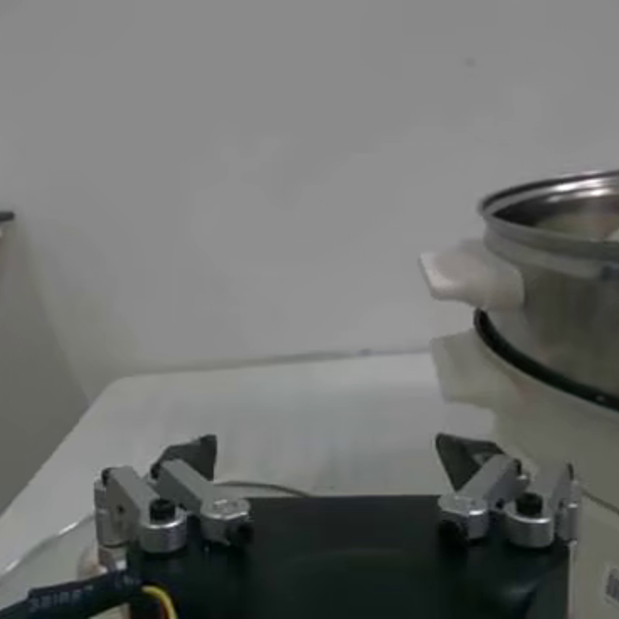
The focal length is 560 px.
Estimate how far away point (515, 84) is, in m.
0.604
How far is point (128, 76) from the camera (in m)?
0.633
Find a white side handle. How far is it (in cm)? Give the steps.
Pixel: (471, 278)
Edge pixels: (423, 274), (518, 274)
Apparent size = 518 − 423 = 95 px
Actual size ≈ 5.3 cm
Distance from the camera = focal length × actual size ÷ apparent size = 560 × 5.3 ÷ 95 = 31.2 cm
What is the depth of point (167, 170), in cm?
66.1
